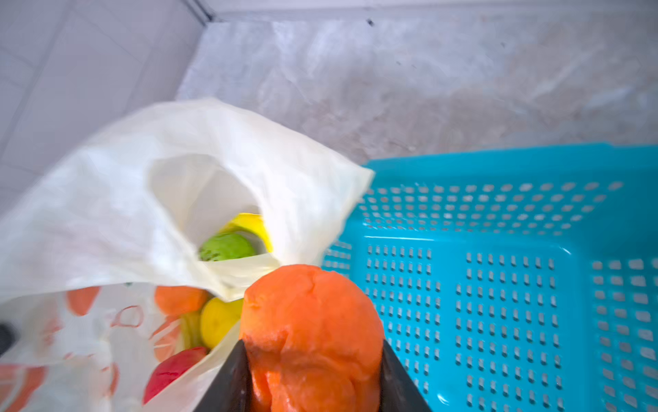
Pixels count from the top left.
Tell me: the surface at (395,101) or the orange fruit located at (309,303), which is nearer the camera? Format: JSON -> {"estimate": "orange fruit located at (309,303)"}
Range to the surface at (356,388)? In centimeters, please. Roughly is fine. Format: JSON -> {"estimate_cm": 7}
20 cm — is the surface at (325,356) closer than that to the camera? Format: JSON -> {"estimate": true}
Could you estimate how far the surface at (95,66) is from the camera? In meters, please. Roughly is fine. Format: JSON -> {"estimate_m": 0.45}
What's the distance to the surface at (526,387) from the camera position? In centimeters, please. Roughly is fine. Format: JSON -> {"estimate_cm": 19}
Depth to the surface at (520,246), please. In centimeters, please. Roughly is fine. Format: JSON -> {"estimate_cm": 22}
